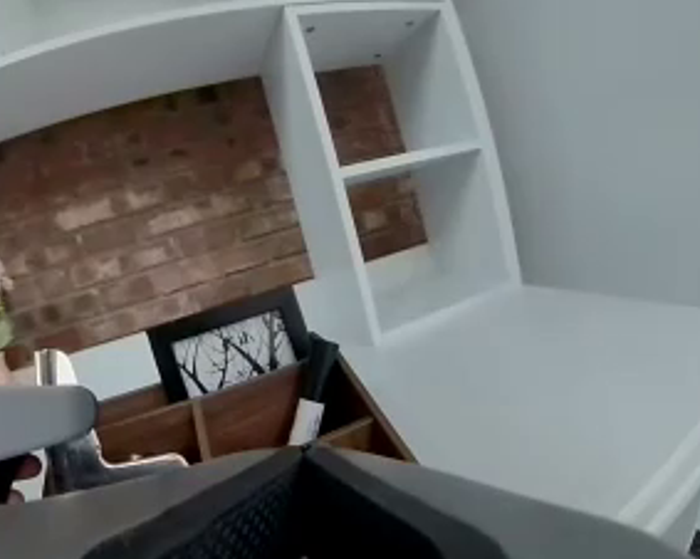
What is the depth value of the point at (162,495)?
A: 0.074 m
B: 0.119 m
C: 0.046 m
A
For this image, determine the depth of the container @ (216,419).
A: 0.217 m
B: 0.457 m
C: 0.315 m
A
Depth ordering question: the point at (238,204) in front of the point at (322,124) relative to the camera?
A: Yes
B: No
B
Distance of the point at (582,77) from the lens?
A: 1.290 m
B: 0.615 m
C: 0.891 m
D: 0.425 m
B
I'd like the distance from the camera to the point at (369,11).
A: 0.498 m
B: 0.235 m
A
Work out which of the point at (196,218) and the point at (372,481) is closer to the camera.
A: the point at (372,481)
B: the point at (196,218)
A
